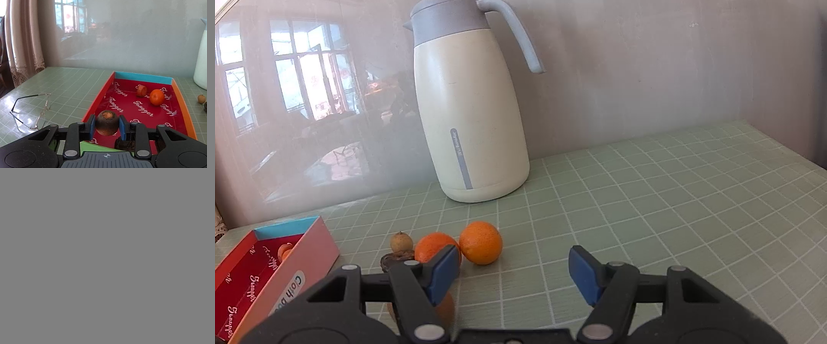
The range from the camera to point (58, 71) is 52 centimeters.
Measured from the camera, the dark carrot stub at pixel (107, 122) is 12 centimeters away.
The red tray at pixel (184, 106) is at a depth of 19 centimeters.
Ranking point (102, 16) and point (70, 31) by depth, the farther comes out as point (70, 31).
The distance from the camera to point (110, 57) is 53 centimeters.
